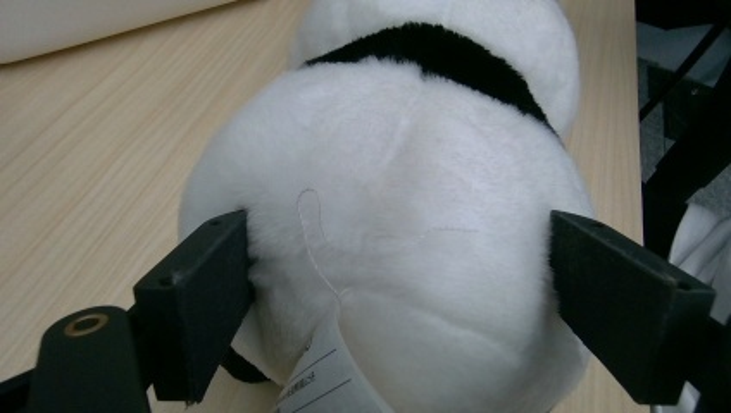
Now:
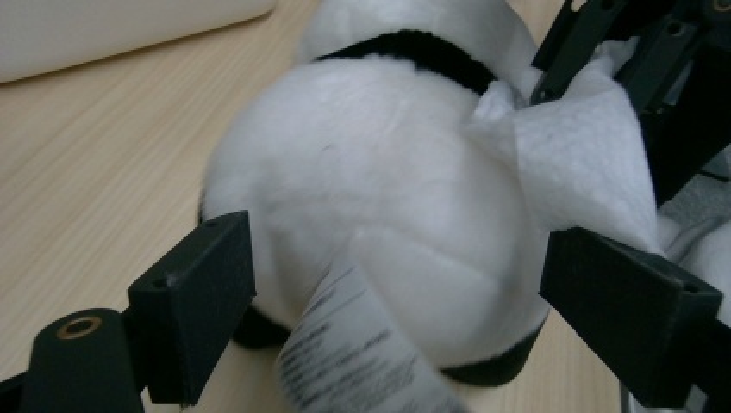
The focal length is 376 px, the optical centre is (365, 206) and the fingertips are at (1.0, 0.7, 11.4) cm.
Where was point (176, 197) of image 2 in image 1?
[179, 182]
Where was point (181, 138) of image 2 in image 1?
[185, 120]
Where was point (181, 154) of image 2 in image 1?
[185, 137]
